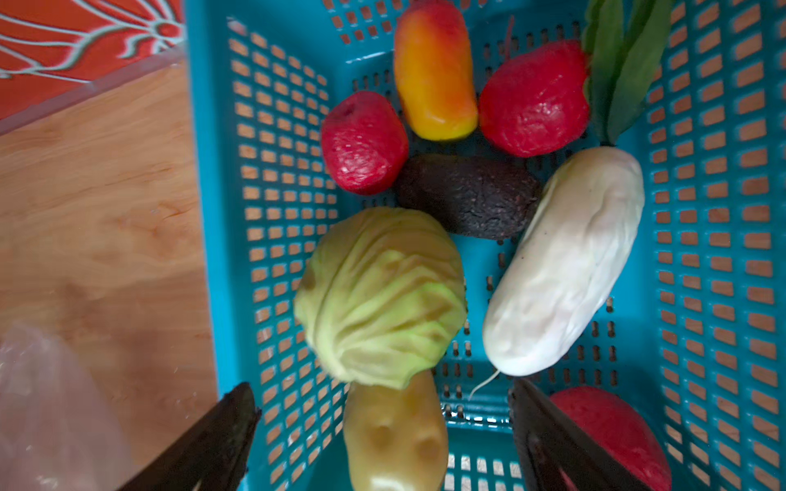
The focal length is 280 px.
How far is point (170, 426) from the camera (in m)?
0.307
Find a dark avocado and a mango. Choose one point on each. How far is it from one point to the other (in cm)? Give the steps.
Dark avocado: at (479, 195), depth ≈ 15.5 cm
Mango: at (432, 55), depth ≈ 15.9 cm
Offset in the image plane ≈ 8.0 cm
Depth offset = 15.9 − 15.5 = 0.4 cm
Distance = √(offset in the image plane² + depth offset²) = √(8.0² + 0.4²) = 8.0 cm
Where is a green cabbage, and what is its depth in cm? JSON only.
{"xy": [380, 304], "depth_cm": 12.6}
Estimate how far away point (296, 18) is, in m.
0.177
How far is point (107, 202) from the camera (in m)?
0.318
